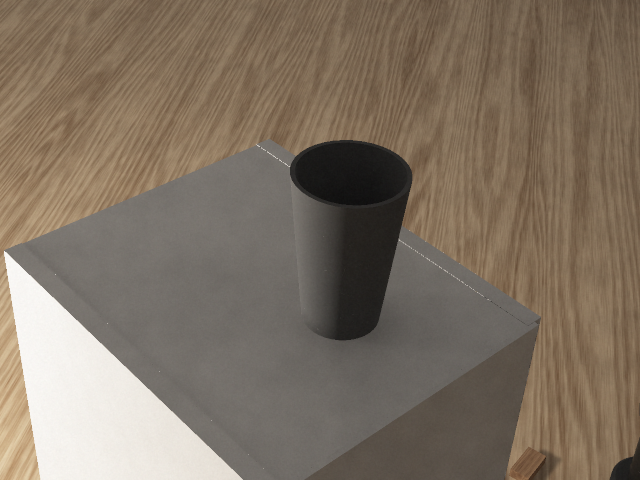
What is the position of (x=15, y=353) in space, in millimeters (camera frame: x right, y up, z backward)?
(-415, -155, -1486)

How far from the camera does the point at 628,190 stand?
1.878 metres

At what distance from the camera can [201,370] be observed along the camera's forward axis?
26.00 inches

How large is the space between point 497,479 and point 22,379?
0.839 metres

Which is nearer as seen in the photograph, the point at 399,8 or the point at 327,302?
the point at 327,302

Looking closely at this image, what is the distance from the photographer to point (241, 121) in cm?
200.0

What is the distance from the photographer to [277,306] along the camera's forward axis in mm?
711

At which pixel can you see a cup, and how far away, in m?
(346, 234), 0.626 m

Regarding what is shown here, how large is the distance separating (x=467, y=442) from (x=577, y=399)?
789 mm

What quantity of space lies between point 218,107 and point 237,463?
4.881 ft

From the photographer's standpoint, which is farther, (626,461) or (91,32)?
(91,32)

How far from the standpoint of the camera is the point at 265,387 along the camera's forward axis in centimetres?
65.1

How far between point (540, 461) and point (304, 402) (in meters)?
0.789

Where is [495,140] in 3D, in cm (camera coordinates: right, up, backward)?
(32.0, 18.2, -198.9)

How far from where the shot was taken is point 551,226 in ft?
5.848

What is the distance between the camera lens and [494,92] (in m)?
2.132

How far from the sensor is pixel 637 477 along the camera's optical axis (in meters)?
1.287

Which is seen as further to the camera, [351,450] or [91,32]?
[91,32]
